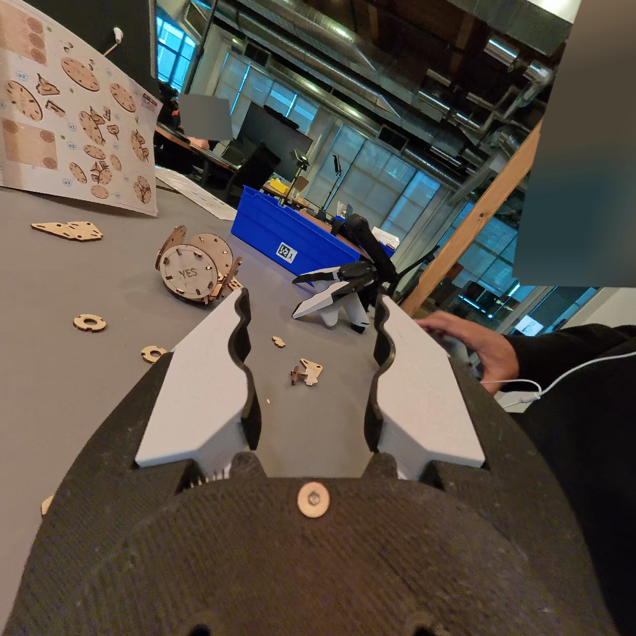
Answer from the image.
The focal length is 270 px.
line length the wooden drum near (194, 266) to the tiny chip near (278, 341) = 12 cm.
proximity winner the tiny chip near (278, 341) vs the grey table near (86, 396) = The grey table.
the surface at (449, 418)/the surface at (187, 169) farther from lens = The surface at (187, 169).
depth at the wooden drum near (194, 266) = 25 cm.
